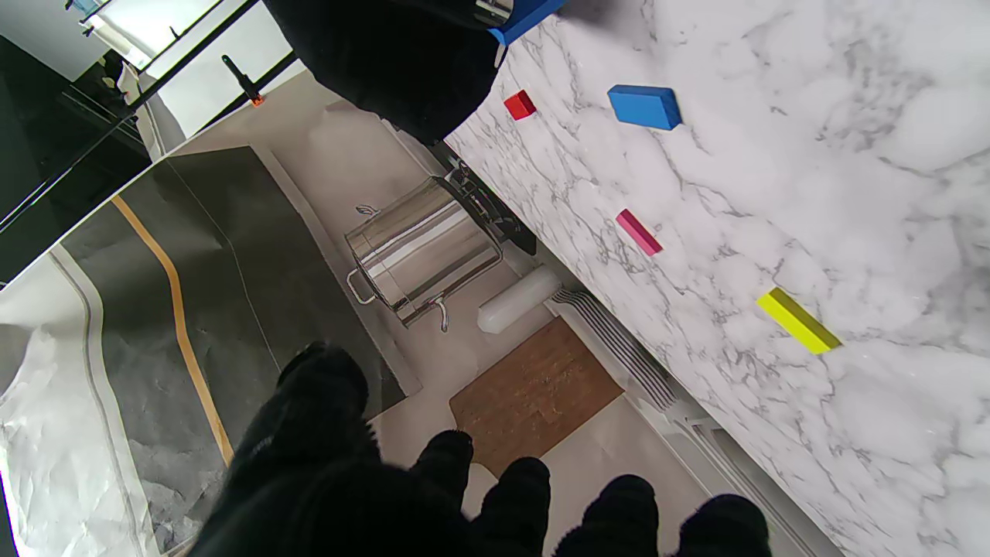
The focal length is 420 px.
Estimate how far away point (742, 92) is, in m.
0.170
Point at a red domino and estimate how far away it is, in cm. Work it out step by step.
Pixel: (637, 230)
Opposite edges: (620, 212), (656, 252)
Size in the image = sqrt((656 - 620)**2 + (252 - 212)**2) = 54 px
True size ~ 4.4 cm
Depth = focal length * true size / size in the image = 420 * 4.4 / 54 = 34.2 cm
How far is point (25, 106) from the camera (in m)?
3.602
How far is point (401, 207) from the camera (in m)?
0.901
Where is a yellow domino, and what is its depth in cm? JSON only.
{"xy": [778, 304], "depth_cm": 24.2}
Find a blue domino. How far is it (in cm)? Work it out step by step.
Pixel: (644, 105)
Opposite edges: (643, 125), (646, 87)
Size in the image = sqrt((646 - 643)**2 + (125 - 87)**2) = 38 px
True size ~ 2.0 cm
Depth = focal length * true size / size in the image = 420 * 2.0 / 38 = 22.1 cm
